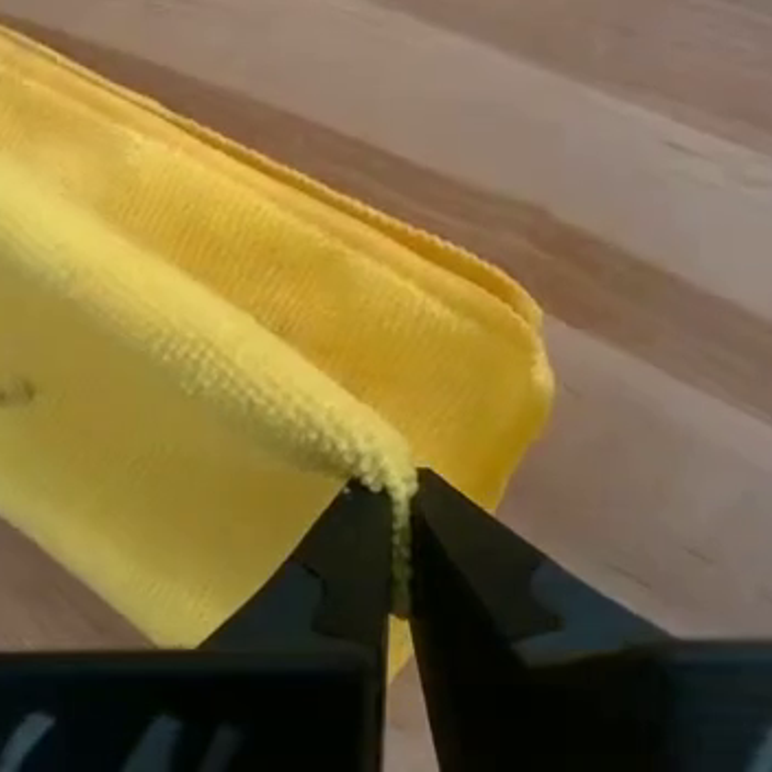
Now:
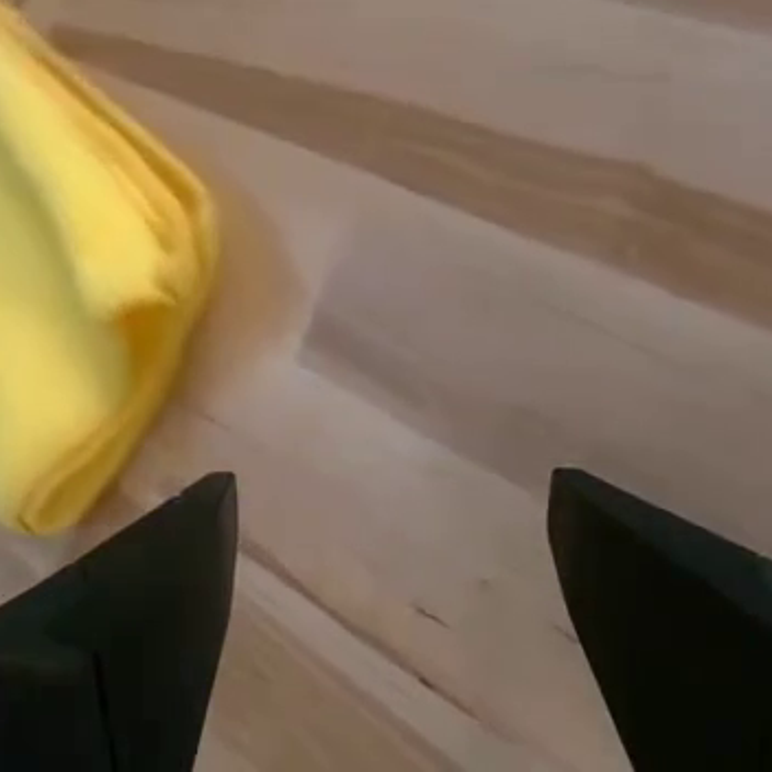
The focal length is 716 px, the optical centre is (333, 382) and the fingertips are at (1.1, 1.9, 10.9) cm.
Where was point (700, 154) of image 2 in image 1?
[588, 203]
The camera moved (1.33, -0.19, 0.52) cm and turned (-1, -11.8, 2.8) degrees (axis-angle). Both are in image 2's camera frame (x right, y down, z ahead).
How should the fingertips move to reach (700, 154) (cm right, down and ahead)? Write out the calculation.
In image 1: (588, 203)
Lens distortion: small
Without the rotation = (588, 203) rotated by (1, 11.8, -2.8) degrees = (761, 153)
Shift in x = 761 - 700 = 61 px
Pixels from centre = 761 - 333 = 428 px
Depth = (focal length · move right - pixels from centre · move ahead) / shift = (716 · 1.33 - 428 · 0.52) / 61 = (952.28 - 222.56) / 61 = 729.72 / 61 = 12.0 cm
Right of the camera = (x - centre x) · depth / focal length = (700 - 333) · 12.0 / 716 = 6.2 cm
Down from the camera = (y - centre y) · depth / focal length = (154 - 382) · 12.0 / 716 = -3.8 cm
From the fingertips = (right, down, depth) - fingertips = (6.2, -3.8, 12.0) - (1.1, 1.9, 10.9) = (5.1, -5.7, 1.1) cm
Between the fingers? no
